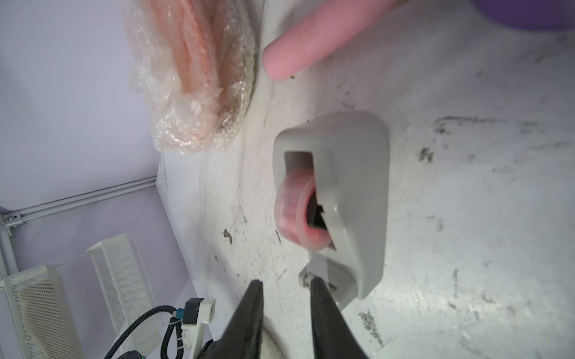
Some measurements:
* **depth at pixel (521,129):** 8.4 cm
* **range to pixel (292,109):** 17.5 cm
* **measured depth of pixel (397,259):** 13.8 cm
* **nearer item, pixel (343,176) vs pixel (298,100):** pixel (343,176)
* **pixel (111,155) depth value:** 54.8 cm
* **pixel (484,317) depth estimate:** 11.0 cm
